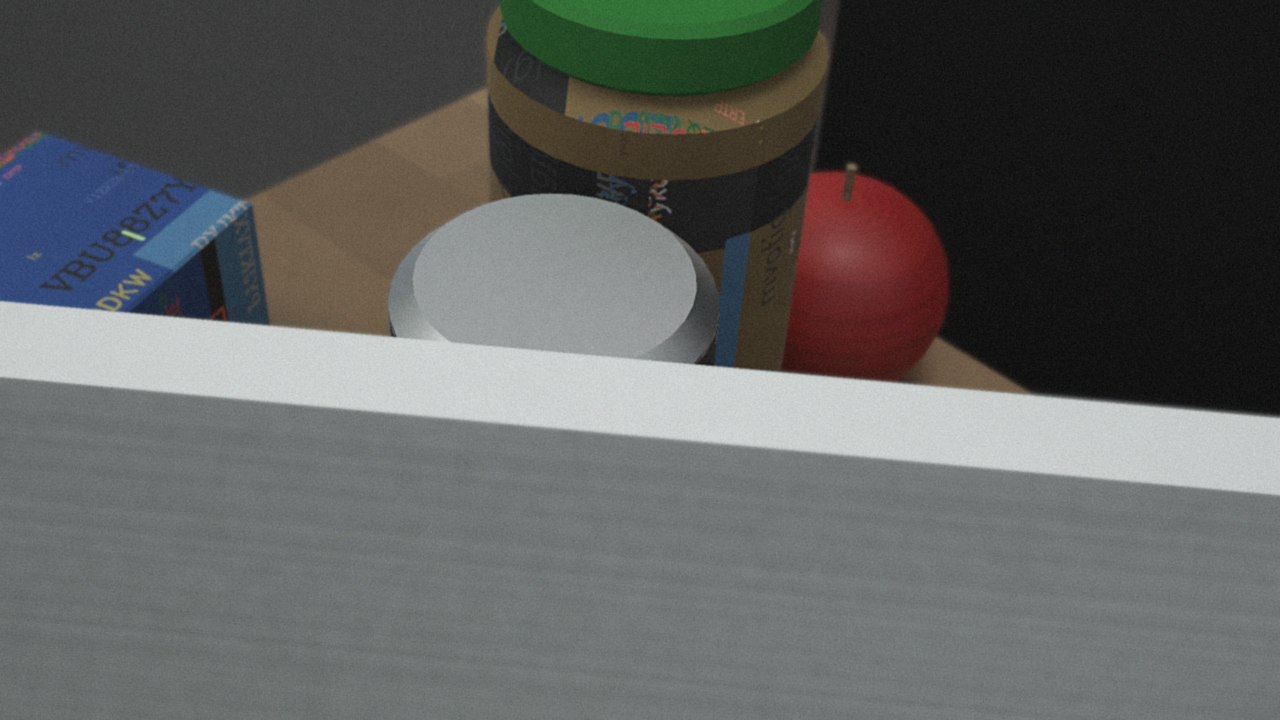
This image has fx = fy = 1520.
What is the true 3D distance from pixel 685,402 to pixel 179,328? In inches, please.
Just about 2.3 inches.
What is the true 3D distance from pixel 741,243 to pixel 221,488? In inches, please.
Just about 5.8 inches.
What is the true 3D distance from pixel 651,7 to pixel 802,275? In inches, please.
Just about 4.9 inches.
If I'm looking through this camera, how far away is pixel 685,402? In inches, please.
Close to 6.6 inches.
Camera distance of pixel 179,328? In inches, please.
Estimated at 6.8 inches.
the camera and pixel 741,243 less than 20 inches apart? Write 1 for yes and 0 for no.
1
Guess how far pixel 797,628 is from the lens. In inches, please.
It's 7.2 inches away.
